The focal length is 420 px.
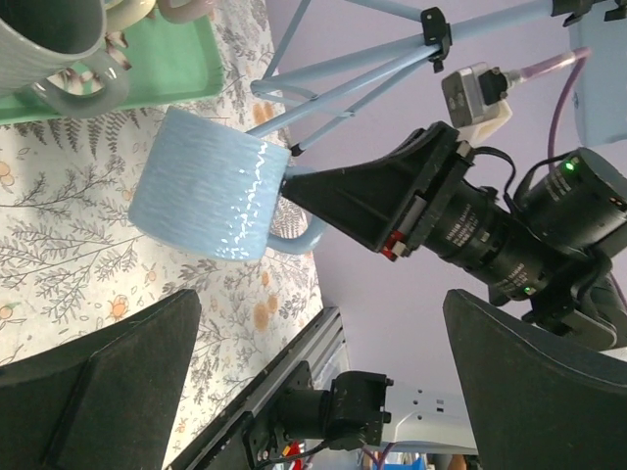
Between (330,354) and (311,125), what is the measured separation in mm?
437

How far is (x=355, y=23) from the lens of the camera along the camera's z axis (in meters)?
0.74

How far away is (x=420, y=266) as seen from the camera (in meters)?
0.80

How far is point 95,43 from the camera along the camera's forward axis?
25.5 cm

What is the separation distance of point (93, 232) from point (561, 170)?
0.35 meters

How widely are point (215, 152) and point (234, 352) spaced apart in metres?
0.30

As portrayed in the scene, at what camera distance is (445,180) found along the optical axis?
11.08 inches

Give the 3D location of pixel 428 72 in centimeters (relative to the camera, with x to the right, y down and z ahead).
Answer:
(19.8, -27.8, 71.6)

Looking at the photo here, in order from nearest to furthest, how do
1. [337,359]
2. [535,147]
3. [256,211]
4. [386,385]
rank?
1. [256,211]
2. [386,385]
3. [535,147]
4. [337,359]

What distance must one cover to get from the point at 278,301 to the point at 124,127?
330 millimetres

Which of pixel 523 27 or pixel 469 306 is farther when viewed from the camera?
pixel 523 27

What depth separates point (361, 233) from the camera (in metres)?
0.30

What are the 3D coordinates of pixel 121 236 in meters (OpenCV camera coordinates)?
(-0.165, 0.001, 0.370)

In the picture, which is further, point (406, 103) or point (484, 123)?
point (406, 103)

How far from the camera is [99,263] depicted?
13.55 inches

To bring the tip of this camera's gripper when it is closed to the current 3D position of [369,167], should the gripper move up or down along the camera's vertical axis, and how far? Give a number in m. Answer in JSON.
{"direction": "up", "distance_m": 0.067}

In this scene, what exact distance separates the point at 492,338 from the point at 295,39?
0.78 m

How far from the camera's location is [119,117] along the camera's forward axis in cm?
38.7

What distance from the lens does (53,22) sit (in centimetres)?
26.9

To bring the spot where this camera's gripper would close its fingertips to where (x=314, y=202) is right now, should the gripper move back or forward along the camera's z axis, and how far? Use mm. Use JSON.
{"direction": "forward", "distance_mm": 150}

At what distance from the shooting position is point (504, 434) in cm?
9.8

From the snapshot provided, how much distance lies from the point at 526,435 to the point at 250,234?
0.22 meters

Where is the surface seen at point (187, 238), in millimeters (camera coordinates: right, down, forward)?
(-80, 2, 271)

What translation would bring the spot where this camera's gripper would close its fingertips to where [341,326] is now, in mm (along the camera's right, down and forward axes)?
(55, 169, 721)

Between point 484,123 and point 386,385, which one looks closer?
point 484,123

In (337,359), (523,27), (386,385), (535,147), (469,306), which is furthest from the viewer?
(337,359)

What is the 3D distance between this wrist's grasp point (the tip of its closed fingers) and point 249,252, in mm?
151
